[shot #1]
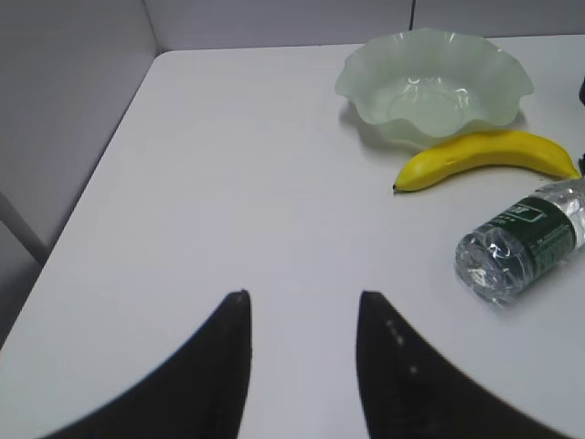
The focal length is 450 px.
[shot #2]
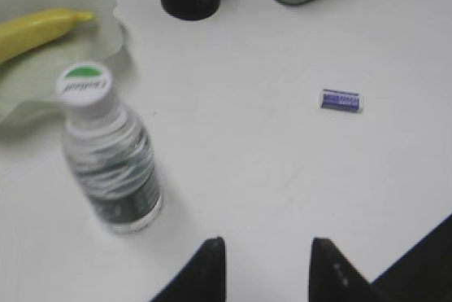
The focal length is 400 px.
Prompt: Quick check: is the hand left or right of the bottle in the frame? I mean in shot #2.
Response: Right

